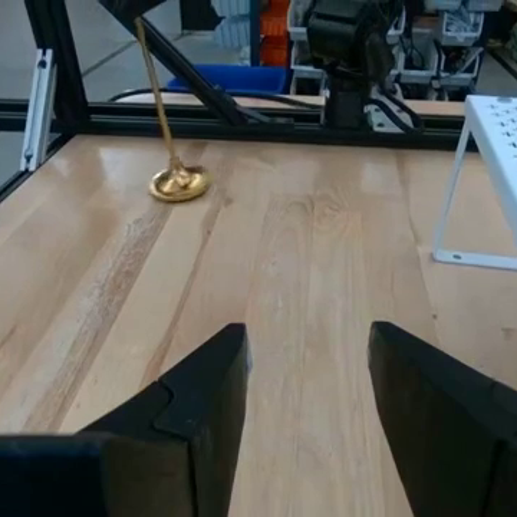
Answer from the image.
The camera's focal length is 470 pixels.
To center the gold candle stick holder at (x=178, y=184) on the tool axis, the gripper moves 9.9 centimetres to the left and 4.1 centimetres down.
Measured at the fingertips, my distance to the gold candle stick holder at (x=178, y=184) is 40.7 centimetres.
